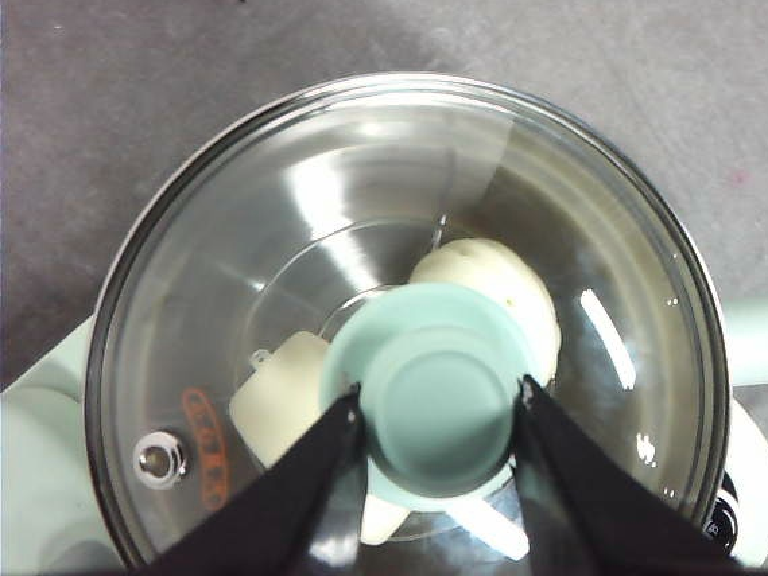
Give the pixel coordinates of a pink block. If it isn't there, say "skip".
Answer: skip
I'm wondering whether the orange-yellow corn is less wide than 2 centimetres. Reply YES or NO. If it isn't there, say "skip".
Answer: skip
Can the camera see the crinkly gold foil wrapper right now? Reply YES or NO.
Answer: NO
what is distance of the green lid knob to the camera
(in centimeters) Write numbers in words. If it isn't there, say "skip".
Answer: Eleven centimetres
